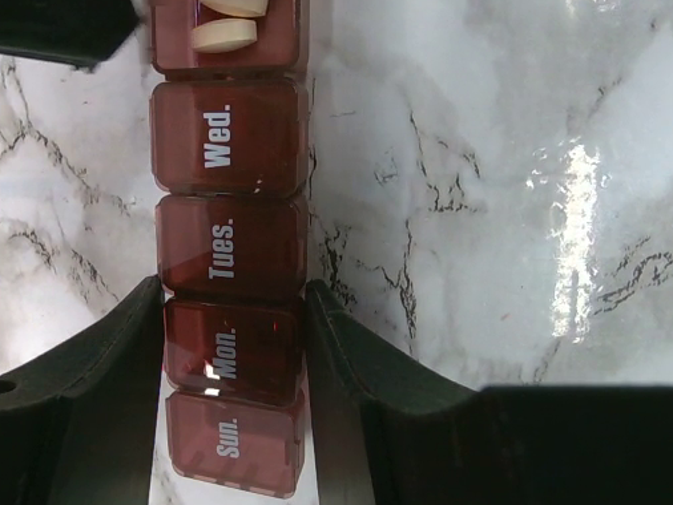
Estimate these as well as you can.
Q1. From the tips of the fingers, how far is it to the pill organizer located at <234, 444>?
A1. About 4.2 centimetres straight-line.

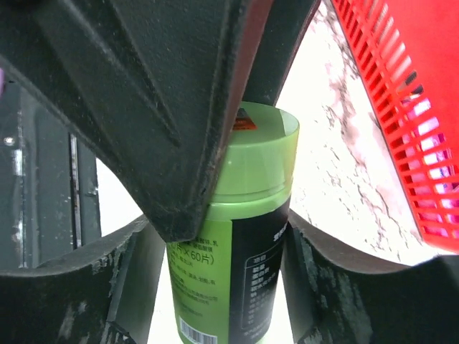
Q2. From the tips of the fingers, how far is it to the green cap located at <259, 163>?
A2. About 7.5 centimetres straight-line.

